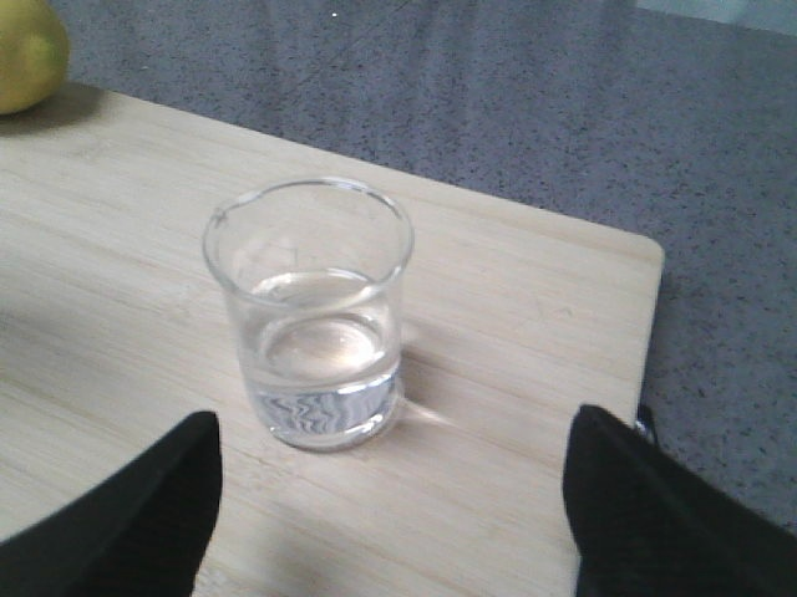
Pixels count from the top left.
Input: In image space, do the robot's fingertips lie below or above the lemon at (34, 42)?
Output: below
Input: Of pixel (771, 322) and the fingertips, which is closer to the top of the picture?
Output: pixel (771, 322)
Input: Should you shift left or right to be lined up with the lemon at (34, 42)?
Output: left
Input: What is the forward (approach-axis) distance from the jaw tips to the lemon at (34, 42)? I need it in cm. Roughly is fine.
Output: ~19 cm
